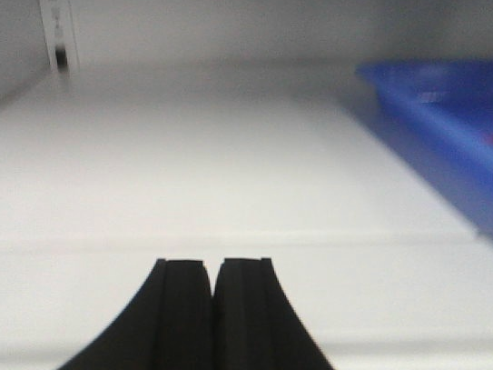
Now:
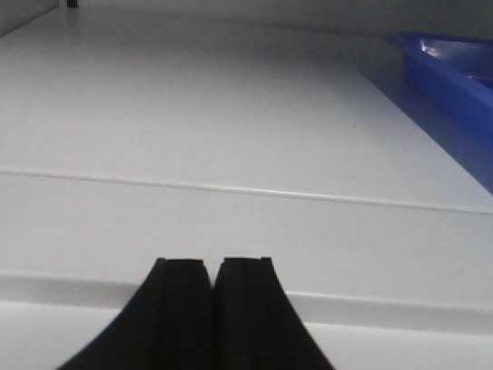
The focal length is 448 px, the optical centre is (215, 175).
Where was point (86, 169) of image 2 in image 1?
[83, 235]
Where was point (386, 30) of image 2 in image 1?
[362, 57]
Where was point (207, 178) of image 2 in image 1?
[196, 231]
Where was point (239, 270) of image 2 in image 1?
on the gripper
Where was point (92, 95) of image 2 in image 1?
[85, 158]
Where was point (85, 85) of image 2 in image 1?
[78, 148]
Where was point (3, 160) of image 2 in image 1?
[6, 235]
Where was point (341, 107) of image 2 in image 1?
[321, 143]
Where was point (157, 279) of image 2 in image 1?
on the gripper
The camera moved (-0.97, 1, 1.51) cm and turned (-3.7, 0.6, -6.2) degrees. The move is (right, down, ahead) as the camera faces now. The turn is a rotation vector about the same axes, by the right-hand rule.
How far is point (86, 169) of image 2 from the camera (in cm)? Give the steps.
In image 1: (83, 235)
Lens distortion: small
Corrected for the turn = (83, 235) rotated by (3.7, -0.6, 6.2) degrees = (74, 191)
Shift in y = 191 - 169 = 22 px
Pixels from centre = 191 - 175 = 16 px
Depth = (focal length × move down - pixels from centre × move ahead) / shift = (448 × 1 - 16 × 1.51) / 22 = (448 - 24.16) / 22 = 423.84 / 22 = 19.3 cm
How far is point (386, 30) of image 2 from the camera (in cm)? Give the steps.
In image 1: (362, 57)
Lens distortion: small
Corrected for the turn = (362, 57) rotated by (3.7, -0.6, 6.2) degrees = (373, 43)
Shift in x = 373 - 386 = -13 px
Pixels from centre = 373 - 215 = 158 px
Depth = (focal length × move right - pixels from centre × move ahead) / shift = (448 × (-0.97) - 158 × 1.51) / (-13) = (-434.56 - 238.58) / (-13) = -673.14 / (-13) = 51.8 cm
